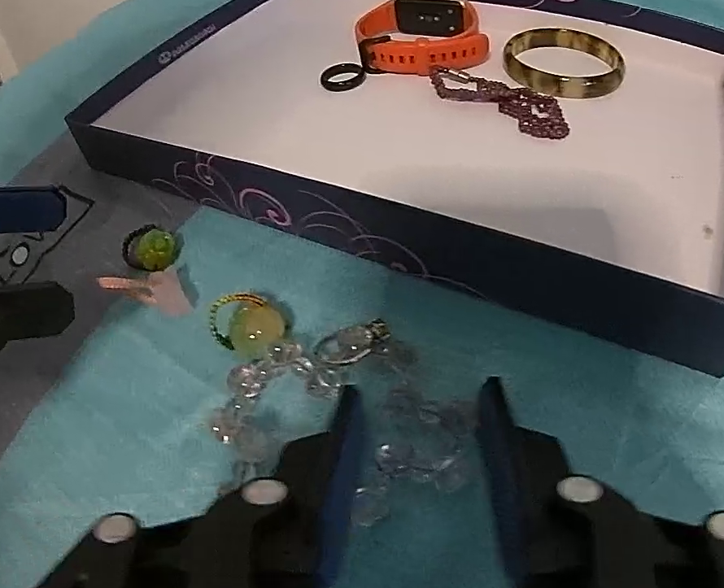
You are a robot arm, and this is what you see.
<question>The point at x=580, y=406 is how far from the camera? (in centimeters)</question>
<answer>roughly 11.9 centimeters</answer>
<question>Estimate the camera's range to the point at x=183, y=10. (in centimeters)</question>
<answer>roughly 38.7 centimeters</answer>
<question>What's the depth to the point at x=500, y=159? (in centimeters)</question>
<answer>roughly 18.0 centimeters</answer>
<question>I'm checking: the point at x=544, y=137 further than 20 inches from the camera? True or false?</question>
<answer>false</answer>
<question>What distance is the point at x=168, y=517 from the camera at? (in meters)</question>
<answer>roughly 0.120 meters</answer>
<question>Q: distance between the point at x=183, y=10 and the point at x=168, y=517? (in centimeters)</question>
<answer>roughly 43.2 centimeters</answer>
